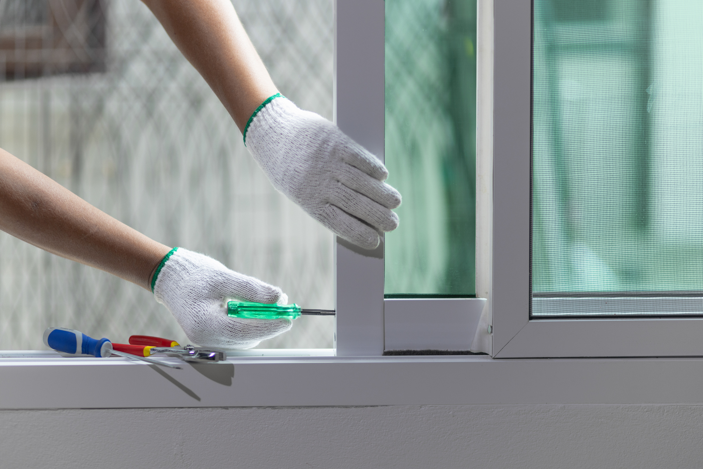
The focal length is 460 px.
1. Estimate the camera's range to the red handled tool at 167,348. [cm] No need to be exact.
50
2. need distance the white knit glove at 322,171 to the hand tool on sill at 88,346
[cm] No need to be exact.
33
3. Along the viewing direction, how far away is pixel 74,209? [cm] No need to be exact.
52
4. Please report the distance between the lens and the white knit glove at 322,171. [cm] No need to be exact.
49
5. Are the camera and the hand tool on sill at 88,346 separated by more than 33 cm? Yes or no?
Yes
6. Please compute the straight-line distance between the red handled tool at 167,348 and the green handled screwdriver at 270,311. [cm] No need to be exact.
12
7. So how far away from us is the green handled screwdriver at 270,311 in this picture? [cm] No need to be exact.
51
